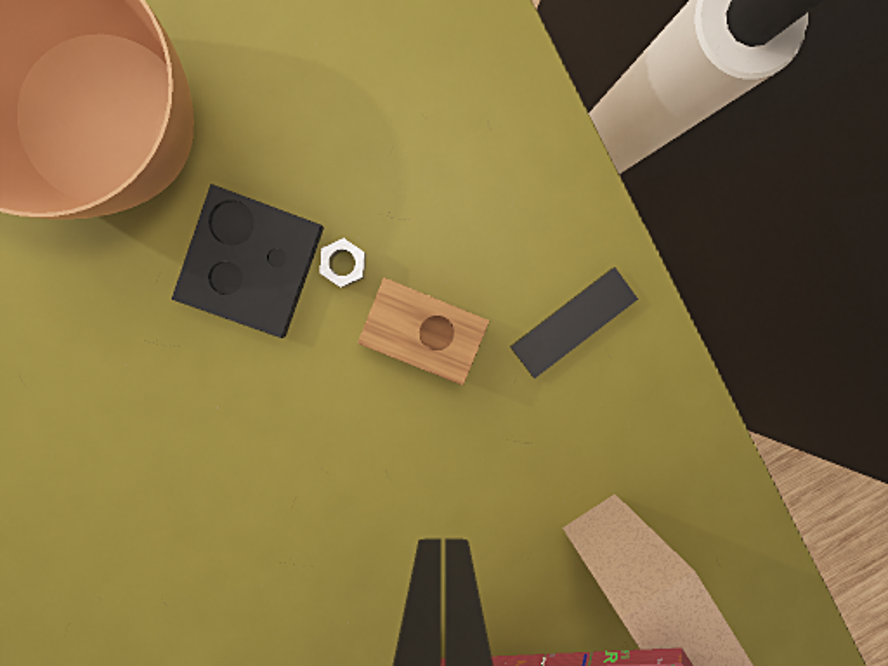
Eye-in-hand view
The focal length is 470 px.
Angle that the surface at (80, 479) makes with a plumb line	90°
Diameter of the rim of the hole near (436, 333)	0.026 metres
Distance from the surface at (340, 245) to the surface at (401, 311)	0.069 metres
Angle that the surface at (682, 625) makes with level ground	0°
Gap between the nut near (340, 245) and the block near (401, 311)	0.016 metres
